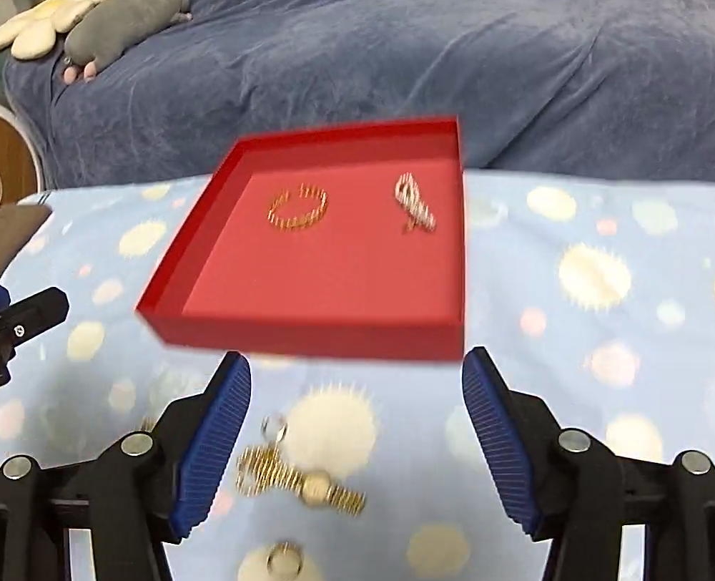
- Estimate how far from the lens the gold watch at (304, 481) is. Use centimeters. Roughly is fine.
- 25 centimeters
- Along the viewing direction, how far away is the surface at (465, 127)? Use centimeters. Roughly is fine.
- 76 centimeters
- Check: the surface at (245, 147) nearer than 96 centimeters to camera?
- yep
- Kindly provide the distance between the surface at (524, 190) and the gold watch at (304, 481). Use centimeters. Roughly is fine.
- 31 centimeters
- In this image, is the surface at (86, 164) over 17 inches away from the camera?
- yep
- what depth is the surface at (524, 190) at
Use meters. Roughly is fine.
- 0.39 meters
